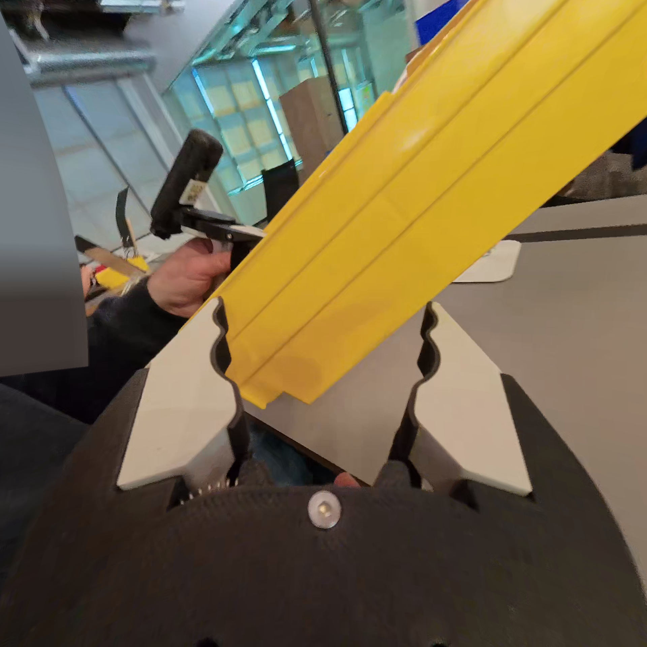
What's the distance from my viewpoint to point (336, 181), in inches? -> 4.9 in or so.
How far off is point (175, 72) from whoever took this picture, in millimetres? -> Looks like 3839 mm.
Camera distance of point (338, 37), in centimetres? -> 414.4 cm.
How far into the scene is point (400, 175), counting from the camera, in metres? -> Looks like 0.124 m.
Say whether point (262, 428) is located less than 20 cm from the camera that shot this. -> no
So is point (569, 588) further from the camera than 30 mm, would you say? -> yes
